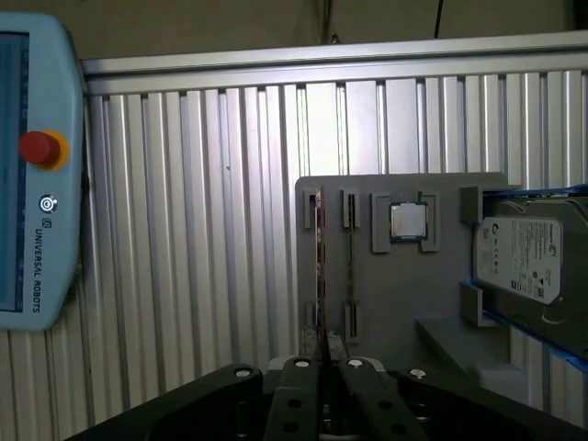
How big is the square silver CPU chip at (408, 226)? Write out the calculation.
True span: about 3.7 cm
Endpoints: (408, 202), (408, 241)
Span in the image = 241 - 202 = 39 px
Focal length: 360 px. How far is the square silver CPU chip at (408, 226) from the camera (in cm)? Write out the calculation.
Depth = focal length * true span / span in the image = 360 * 3.7 / 39 = 34.2 cm
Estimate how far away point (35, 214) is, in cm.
33.3
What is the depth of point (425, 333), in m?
0.33
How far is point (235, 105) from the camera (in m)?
0.36
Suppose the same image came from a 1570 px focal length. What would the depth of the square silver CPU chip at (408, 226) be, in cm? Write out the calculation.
Depth = focal length * true span / span in the image = 1570 * 3.7 / 39 = 148.9 cm
